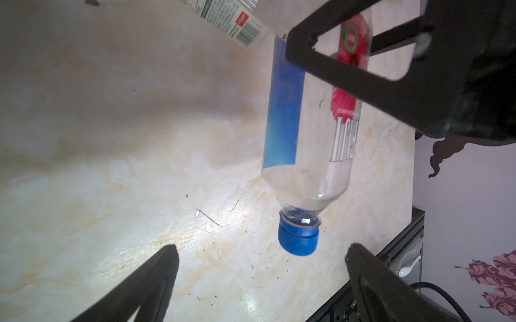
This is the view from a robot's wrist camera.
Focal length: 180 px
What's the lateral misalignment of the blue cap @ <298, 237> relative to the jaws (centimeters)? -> 2.7 cm to the right, roughly.
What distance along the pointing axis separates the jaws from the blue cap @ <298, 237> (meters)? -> The blue cap @ <298, 237> is 0.024 m ahead.
